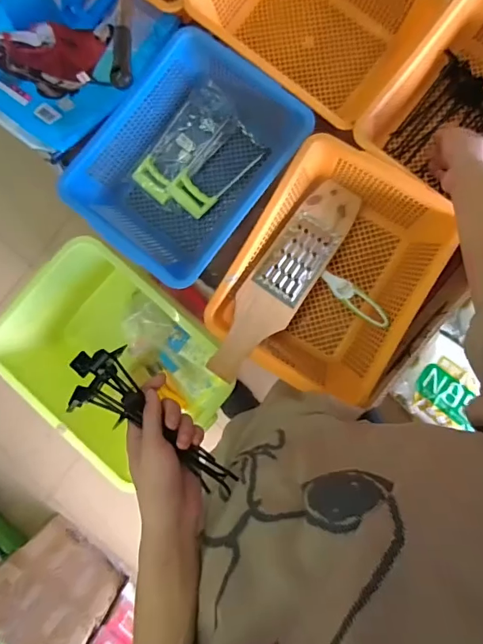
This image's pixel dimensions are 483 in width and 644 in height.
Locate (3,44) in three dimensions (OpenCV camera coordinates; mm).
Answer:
(-451, -528, 747)

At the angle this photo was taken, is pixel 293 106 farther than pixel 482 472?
Yes

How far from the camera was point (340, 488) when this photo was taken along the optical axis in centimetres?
38.8

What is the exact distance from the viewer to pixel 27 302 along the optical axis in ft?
3.478

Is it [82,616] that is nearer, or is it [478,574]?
[478,574]

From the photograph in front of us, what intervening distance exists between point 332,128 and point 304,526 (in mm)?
576

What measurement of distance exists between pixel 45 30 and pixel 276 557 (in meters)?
0.956

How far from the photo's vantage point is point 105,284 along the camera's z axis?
1.207m

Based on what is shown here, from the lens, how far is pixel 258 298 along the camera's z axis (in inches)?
26.25

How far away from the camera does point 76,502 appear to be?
1772 millimetres

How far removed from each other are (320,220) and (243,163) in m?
0.206

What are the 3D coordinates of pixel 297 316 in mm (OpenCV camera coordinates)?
(108, -15, 797)

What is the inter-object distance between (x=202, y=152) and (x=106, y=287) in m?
0.583

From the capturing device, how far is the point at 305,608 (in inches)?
12.57

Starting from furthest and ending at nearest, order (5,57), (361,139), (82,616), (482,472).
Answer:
(82,616), (5,57), (361,139), (482,472)

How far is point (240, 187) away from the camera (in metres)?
0.786

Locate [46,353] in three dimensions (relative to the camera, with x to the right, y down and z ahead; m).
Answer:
(-0.511, 0.075, 1.133)

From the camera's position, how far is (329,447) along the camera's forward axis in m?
0.460

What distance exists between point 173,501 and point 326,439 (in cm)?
17.1

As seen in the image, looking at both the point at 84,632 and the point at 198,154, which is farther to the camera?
the point at 84,632

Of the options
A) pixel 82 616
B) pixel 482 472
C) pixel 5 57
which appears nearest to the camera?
pixel 482 472

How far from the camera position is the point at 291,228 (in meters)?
0.694

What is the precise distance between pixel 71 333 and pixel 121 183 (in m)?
0.557
